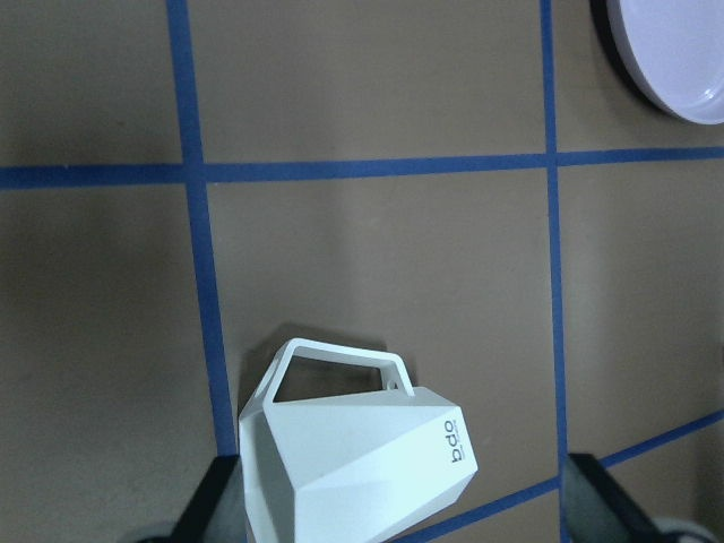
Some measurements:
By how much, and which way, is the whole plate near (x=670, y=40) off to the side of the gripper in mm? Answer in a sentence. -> My estimate is 223 mm right.
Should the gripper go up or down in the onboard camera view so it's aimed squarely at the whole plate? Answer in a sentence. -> I'd say up.
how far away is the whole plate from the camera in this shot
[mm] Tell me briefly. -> About 401 mm from the camera.
